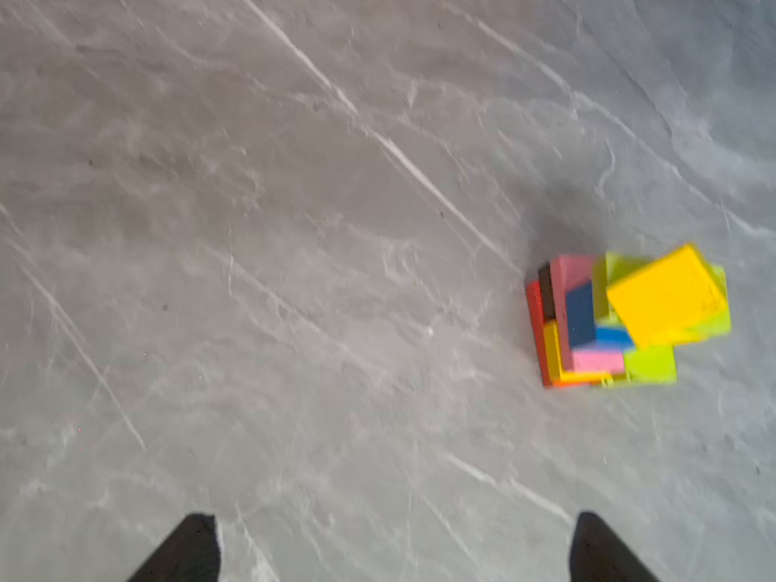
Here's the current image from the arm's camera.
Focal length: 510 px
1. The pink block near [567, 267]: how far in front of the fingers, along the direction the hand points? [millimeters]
190 millimeters from the fingertips.
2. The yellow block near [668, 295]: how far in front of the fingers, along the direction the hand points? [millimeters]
127 millimeters from the fingertips.
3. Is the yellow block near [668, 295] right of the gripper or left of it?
That's right.
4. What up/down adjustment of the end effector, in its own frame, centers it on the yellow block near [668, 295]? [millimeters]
The up/down move of the end effector in its own frame that lines it up with the yellow block near [668, 295] is 28 millimeters down.
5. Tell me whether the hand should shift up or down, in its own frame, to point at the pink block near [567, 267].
In the gripper's own frame, pointing straight at the pink block near [567, 267] requires the gripper to move down.
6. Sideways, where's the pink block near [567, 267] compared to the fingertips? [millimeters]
100 millimeters to the right to line up with the pink block near [567, 267].
